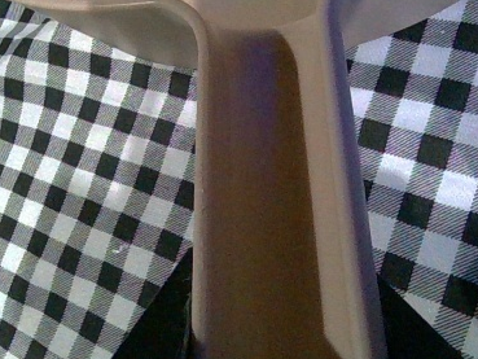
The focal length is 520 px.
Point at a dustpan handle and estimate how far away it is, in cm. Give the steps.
Position in the image: (286, 311)
Endpoints: (194, 235), (368, 235)
Apparent span = 368 − 194 = 174 px
Real span ≈ 2.7 cm
Distance = focal length × real span / apparent span = 520 × 2.7 / 174 = 8.1 cm
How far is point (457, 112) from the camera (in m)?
0.17
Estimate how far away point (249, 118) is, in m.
0.10
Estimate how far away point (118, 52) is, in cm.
23.0
